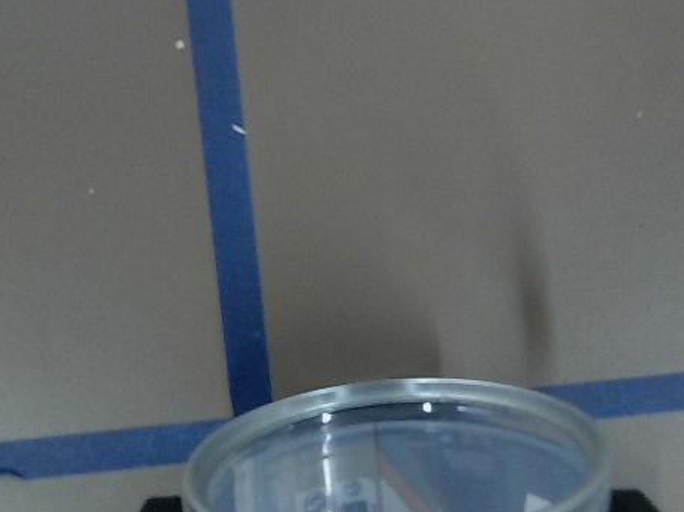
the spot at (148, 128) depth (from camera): 16 centimeters
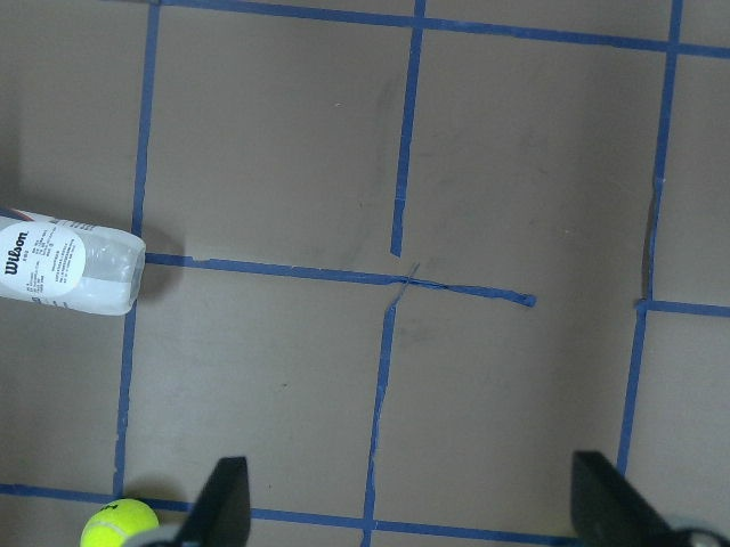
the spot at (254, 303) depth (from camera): 50 centimeters
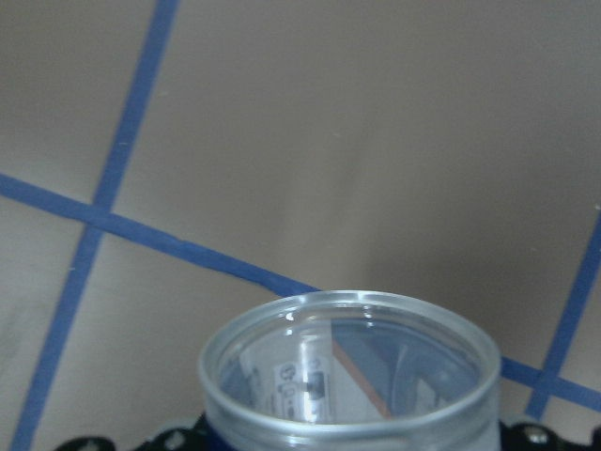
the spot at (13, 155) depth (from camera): 21 centimeters
